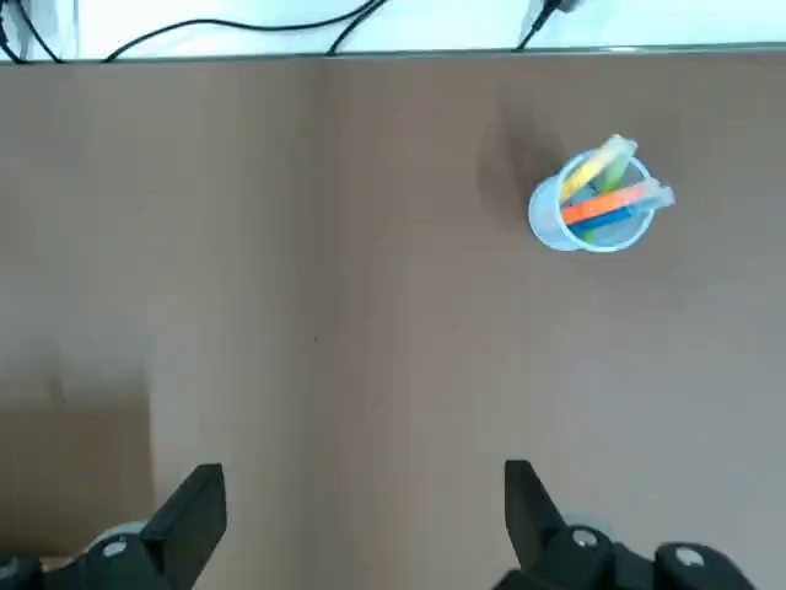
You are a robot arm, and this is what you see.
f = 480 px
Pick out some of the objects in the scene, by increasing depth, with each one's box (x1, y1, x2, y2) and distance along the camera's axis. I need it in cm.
- yellow marker: [560, 135, 636, 203]; 38.7 cm
- green marker: [597, 140, 637, 194]; 42.1 cm
- orange marker: [561, 178, 660, 225]; 43.1 cm
- light blue cup: [528, 150, 655, 253]; 46.7 cm

